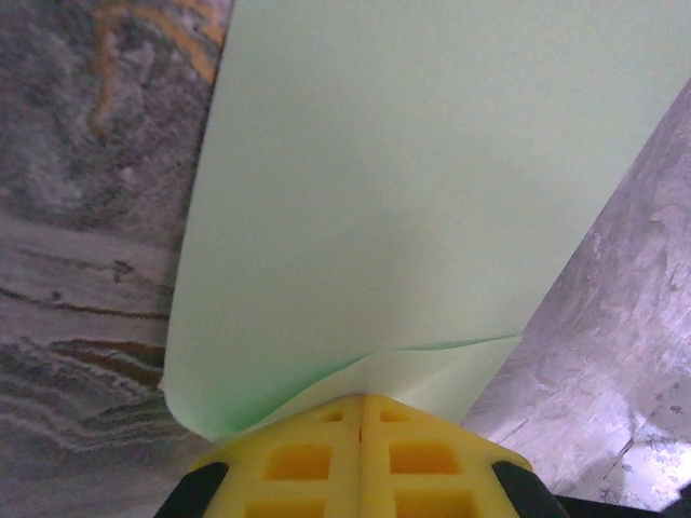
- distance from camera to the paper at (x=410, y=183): 2.6 in
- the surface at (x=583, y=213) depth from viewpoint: 4.3 in
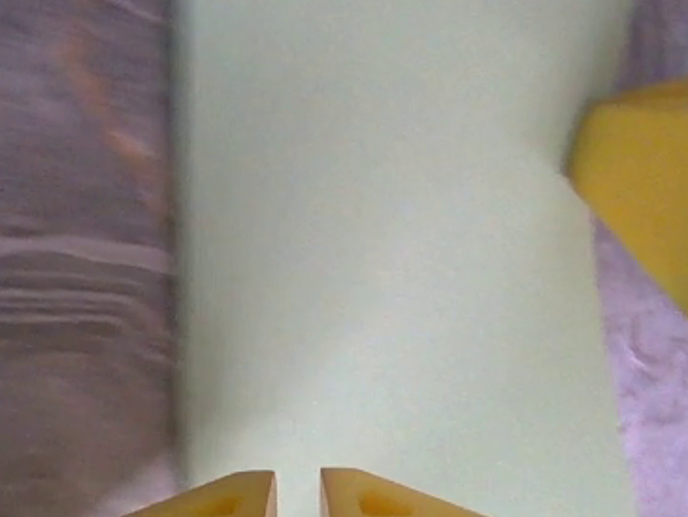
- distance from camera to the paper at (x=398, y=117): 4.0 in
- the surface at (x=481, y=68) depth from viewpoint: 4.4 in
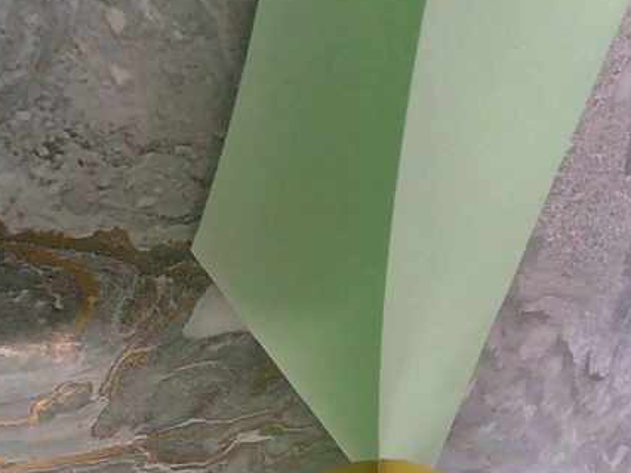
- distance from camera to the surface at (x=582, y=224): 7.2 in
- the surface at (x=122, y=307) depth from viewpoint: 3.8 in
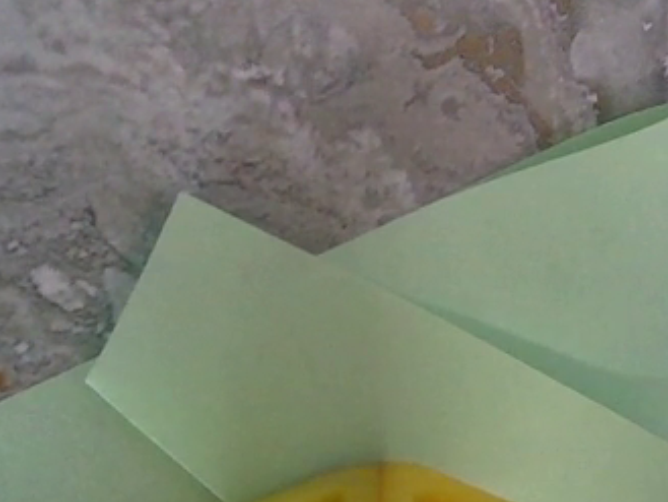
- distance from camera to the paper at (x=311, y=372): 3.2 in
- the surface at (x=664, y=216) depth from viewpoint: 4.1 in
